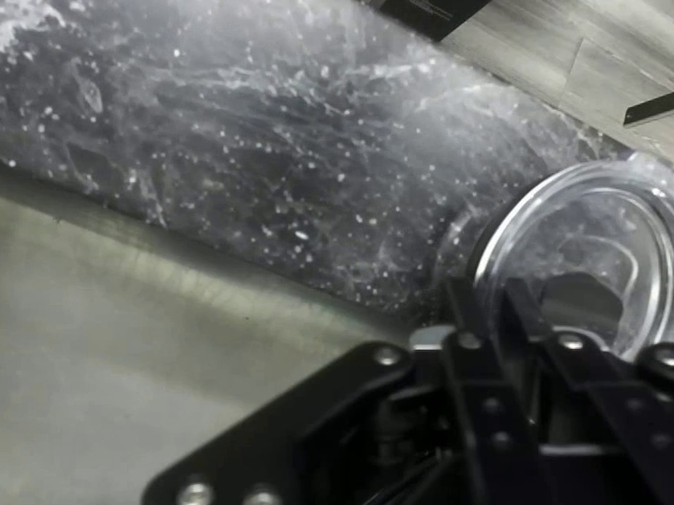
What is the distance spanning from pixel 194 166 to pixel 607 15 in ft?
4.471

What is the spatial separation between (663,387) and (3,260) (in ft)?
0.882

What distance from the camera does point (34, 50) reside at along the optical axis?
0.515 ft

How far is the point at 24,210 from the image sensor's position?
0.267 m

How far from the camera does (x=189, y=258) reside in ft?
0.947

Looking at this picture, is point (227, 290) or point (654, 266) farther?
point (227, 290)

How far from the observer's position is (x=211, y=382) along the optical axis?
30.4 centimetres

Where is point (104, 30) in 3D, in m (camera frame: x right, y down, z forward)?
(-0.061, -0.058, 0.160)

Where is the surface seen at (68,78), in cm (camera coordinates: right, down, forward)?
(-6.9, -4.5, 15.9)

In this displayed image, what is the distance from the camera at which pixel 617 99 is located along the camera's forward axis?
1280 millimetres

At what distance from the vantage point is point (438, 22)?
617mm

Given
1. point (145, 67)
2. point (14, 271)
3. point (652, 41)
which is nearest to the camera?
point (145, 67)

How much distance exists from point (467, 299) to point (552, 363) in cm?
3.5

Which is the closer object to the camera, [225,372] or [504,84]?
[504,84]

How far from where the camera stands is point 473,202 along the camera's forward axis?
185mm

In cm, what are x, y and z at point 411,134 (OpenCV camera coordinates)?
(2.3, -3.6, 17.8)

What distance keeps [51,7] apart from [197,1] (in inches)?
1.42

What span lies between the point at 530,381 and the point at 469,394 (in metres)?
0.041

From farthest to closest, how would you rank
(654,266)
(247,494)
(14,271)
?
(14,271) > (654,266) > (247,494)

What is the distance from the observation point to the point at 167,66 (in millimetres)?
163

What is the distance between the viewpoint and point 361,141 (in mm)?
175

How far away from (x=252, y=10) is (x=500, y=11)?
1186 mm

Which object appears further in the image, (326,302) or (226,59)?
(326,302)
